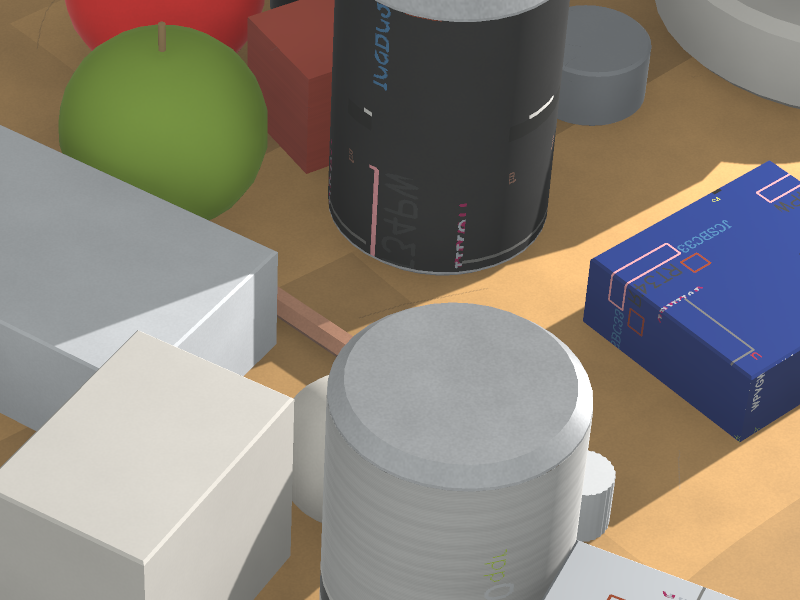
what depth is the cylinder at column 602, row 66 at
(in mm) Answer: about 908 mm
Length of the straight line joining the box at column 713, row 300 and the cylinder at column 602, row 66 (mm)? Answer: about 129 mm
The point at column 176, row 303 closer than the point at column 574, row 24? Write 1 for yes and 0 for no. Answer: 1
Could you tell me how far apart the point at column 626, row 315 and the point at column 574, row 24 really are (mm)? Answer: about 146 mm
Does the camera see the point at column 8, row 91 at a greater distance than the point at column 110, row 533? Write 1 for yes and 0 for no. Answer: 1
